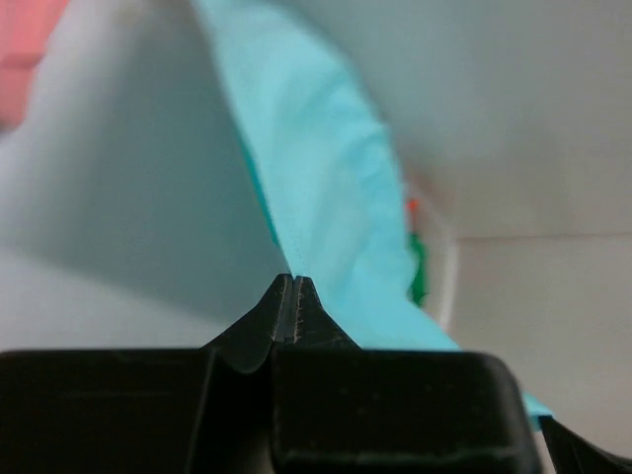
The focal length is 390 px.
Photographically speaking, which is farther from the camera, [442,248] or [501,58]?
[442,248]

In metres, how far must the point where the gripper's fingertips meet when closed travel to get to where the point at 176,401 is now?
0.117

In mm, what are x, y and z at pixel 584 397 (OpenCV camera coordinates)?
(566, 322, 787)

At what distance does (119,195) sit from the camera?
45.1cm

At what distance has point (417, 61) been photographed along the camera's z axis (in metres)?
0.537

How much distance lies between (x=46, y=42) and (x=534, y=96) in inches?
23.88

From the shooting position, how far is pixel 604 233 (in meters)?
0.848

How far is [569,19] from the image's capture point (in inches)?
16.94

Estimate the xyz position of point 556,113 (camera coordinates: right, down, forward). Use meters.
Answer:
(0.366, -0.188, 0.566)

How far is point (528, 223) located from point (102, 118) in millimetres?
884

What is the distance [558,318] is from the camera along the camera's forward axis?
0.865 m

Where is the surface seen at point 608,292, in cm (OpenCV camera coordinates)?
(64.4, 11.2, 82.2)

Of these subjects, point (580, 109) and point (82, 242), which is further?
point (580, 109)

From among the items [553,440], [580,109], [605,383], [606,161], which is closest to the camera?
[553,440]

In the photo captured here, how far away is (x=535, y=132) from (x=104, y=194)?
634 mm

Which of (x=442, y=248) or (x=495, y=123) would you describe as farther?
(x=442, y=248)

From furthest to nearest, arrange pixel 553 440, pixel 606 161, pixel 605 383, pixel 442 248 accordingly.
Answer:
pixel 442 248 > pixel 605 383 > pixel 606 161 > pixel 553 440

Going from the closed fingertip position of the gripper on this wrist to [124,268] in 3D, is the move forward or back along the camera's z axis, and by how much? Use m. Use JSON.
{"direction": "forward", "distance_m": 0.305}

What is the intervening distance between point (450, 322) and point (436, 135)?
1.750 feet

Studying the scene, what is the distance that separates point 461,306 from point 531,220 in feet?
0.900

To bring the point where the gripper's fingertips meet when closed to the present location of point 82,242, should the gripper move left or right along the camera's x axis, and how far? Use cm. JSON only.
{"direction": "left", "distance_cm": 24.1}

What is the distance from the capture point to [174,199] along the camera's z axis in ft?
1.649

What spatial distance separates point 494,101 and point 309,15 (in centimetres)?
29.7

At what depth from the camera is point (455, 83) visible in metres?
0.558

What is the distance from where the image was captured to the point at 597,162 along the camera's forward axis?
648 mm

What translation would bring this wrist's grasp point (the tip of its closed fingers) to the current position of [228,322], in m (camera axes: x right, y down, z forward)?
(-0.111, 0.102, 0.415)

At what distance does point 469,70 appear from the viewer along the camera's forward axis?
52.9cm
